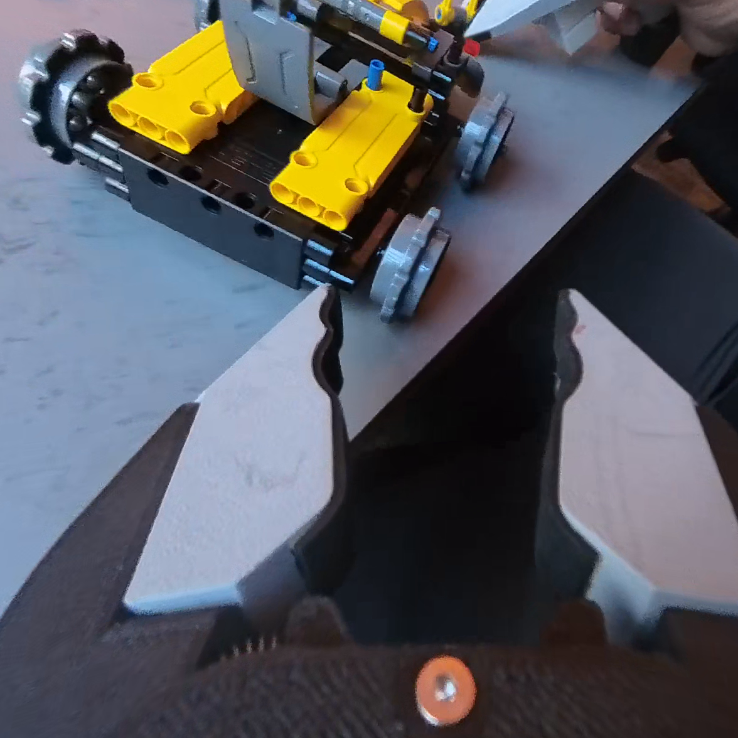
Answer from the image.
**Tell me how far it is between the point at column 727, row 41 and the point at column 284, row 311.
A: 13 inches
B: 7 inches
C: 43 inches
D: 23 inches**
A

**At what distance from the camera does the point at column 417, row 232 appear?
A: 6 inches
B: 4 inches**
A

**What is the distance between the camera and the point at column 49, row 528?
A: 5 inches
B: 8 inches**
A

